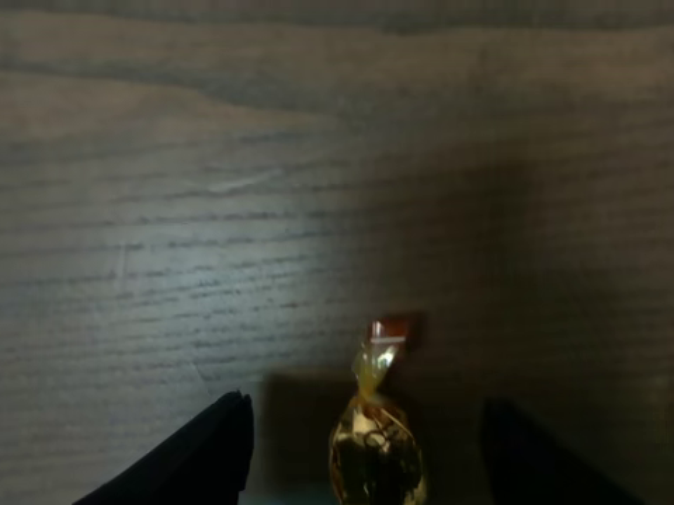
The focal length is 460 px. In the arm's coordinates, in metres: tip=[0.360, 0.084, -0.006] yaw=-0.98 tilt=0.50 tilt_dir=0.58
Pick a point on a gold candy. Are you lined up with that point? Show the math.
Gold candy: at (375, 448)
Spot straight below the gripper: (373, 395)
Gap right in the picture ~ 0.001 m
Gap up in the picture ~ -0.011 m
Picture right, in the arm's axes = (cos(yaw), sin(yaw)) = (cos(-0.98), sin(-0.98)) = (0.557, -0.830)
Picture up, in the arm's axes = (-sin(yaw), cos(yaw)) = (0.830, 0.557)
Move = gap right * picture right + gap up * picture up = 0.001 * (0.557, -0.830) + (-0.011) * (0.830, 0.557) = (-0.009, -0.007) m
New position = tip + move = (0.360, 0.084) + (-0.009, -0.007) = (0.351, 0.077) m
Distance to move = sqrt((-0.009)**2 + (-0.007)**2) = 0.011 m
Lined up (within 0.02 m)? 0.011 < 0.02, so yes
